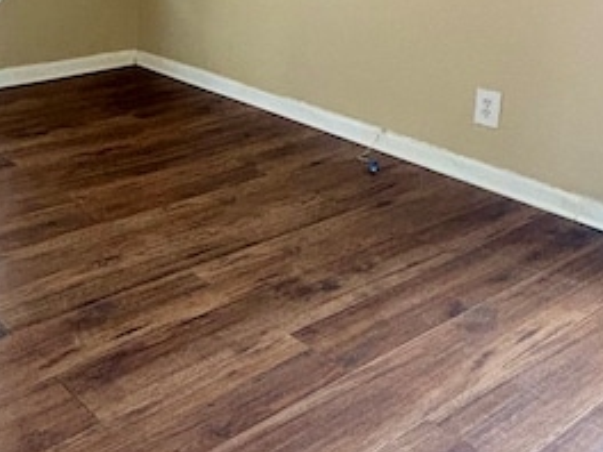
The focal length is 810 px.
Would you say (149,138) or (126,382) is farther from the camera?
(149,138)

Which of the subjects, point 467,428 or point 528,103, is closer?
point 467,428

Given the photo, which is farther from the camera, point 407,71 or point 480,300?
point 407,71

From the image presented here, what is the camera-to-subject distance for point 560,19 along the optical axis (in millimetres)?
2721

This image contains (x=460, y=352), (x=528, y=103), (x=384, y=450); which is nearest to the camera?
(x=384, y=450)

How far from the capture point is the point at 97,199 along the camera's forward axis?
2675mm

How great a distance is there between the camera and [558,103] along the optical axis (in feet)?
9.27

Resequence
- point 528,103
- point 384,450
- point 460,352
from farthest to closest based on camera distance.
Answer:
point 528,103, point 460,352, point 384,450

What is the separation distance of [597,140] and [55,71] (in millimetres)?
2482

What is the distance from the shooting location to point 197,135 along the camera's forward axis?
334cm

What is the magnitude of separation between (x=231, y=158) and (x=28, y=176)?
0.79 m

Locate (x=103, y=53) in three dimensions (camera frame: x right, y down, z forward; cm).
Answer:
(-104, -91, 412)

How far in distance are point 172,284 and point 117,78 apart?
2.10m

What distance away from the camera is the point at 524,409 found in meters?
1.94

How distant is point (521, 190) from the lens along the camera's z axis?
2.99 m

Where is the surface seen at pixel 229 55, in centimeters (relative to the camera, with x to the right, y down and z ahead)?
(-34, -81, 382)

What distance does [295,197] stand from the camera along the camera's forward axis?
284cm

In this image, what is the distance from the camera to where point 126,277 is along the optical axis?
224 centimetres

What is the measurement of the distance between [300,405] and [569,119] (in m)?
1.49

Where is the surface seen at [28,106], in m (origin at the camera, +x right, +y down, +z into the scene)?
(-1.24, -0.53, 3.51)

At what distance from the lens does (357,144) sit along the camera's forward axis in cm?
337

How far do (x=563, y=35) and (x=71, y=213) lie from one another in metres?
1.67

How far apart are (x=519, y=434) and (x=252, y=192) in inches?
50.0
